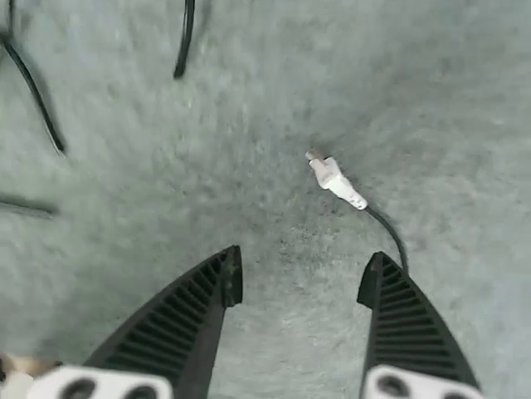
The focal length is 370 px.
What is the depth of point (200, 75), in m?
0.225
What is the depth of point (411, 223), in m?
0.273
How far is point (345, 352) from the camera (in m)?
0.293
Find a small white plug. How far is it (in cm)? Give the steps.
Location: (330, 179)
Edge pixels: (310, 150), (353, 206)
Apparent size = sqrt((353 - 310)^2 + (206 - 150)^2) = 71 px
Actual size ≈ 4.8 cm
Distance = focal length * actual size / apparent size = 370 * 4.8 / 71 = 25.0 cm
